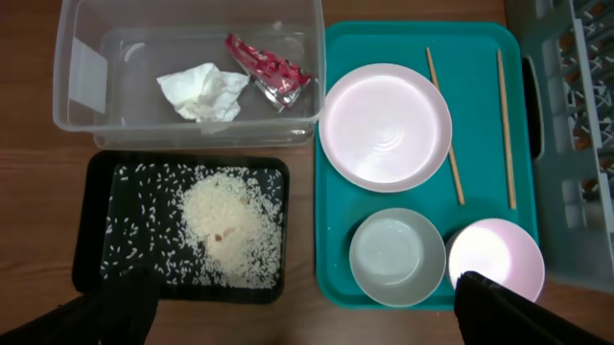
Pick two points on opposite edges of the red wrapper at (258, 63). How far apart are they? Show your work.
Physical size ≈ 13.1 cm
Edge pixels: (227, 39), (298, 96)
Apparent size = √((298 − 227)² + (96 − 39)²) = 91 px
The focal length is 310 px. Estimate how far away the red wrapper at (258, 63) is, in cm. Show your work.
Distance from the camera = focal length × physical size ÷ apparent size = 310 × 13.1 ÷ 91 = 44.6 cm
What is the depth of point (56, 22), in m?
0.481
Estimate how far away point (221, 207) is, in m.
0.433
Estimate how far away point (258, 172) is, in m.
0.446
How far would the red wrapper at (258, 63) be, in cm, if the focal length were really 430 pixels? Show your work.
Distance from the camera = focal length × physical size ÷ apparent size = 430 × 13.1 ÷ 91 = 61.9 cm
